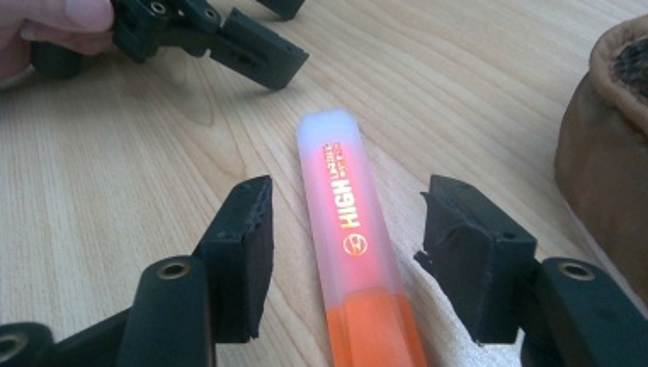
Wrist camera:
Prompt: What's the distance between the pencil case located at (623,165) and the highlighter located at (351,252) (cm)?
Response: 8.1 centimetres

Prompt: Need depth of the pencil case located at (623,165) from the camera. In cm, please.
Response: 10.5 centimetres

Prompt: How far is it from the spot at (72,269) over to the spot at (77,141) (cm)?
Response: 7.5 centimetres

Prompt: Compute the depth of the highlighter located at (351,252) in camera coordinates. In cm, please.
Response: 11.4 centimetres

